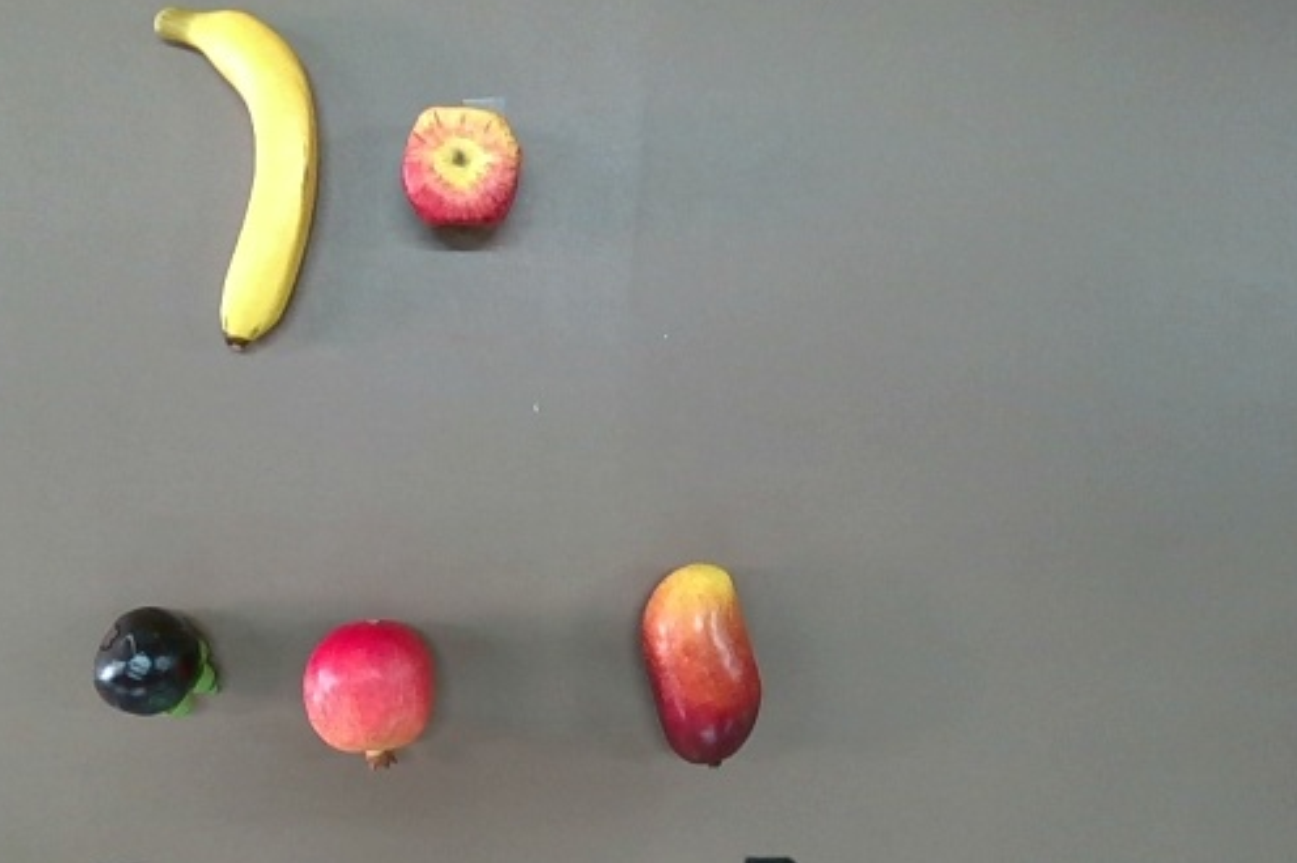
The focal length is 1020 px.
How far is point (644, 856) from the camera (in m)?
0.658
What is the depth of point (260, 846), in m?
0.651
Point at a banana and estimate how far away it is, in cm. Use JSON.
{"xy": [268, 171], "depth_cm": 55.9}
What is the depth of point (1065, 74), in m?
0.595
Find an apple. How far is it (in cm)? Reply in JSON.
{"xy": [461, 171], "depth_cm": 53.7}
